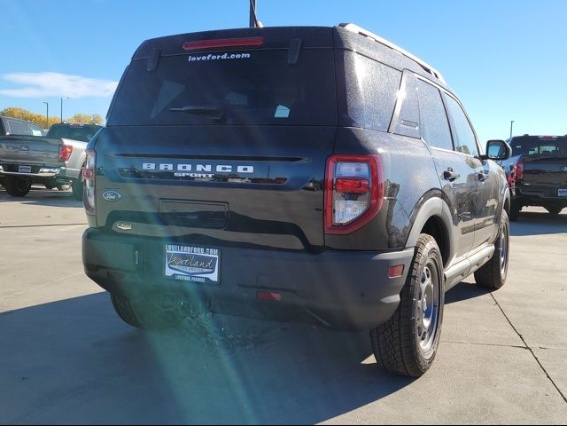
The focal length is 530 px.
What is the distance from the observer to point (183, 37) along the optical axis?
11.3 ft

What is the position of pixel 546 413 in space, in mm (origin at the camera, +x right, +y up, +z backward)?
(1443, -1097, -2885)

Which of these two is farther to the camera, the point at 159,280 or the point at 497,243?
the point at 497,243

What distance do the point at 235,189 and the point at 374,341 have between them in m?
1.27

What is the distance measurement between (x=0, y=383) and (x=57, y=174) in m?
11.2

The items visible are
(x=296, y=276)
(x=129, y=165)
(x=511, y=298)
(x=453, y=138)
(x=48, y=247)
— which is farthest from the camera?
(x=48, y=247)

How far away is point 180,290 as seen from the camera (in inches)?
121

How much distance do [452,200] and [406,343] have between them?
119 cm

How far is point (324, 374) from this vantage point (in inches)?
133

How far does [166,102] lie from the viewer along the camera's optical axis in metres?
3.38

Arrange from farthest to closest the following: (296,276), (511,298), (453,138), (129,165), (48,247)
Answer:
(48,247) → (511,298) → (453,138) → (129,165) → (296,276)

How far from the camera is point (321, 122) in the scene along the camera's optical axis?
287 cm

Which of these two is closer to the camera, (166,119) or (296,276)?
(296,276)

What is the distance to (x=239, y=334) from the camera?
3928 mm

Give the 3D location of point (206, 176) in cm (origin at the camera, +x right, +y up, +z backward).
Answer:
(-43, 21, -297)

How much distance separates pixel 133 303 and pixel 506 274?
4.48 m

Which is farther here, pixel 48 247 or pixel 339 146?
pixel 48 247

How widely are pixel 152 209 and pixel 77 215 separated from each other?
29.7 feet

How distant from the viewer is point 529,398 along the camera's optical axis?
3.08 meters

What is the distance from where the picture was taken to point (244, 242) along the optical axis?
113 inches

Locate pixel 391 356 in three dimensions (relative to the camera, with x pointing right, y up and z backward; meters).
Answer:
(0.65, -0.87, -3.19)

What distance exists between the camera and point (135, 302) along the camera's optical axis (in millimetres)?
3834

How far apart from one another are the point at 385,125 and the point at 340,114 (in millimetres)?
376
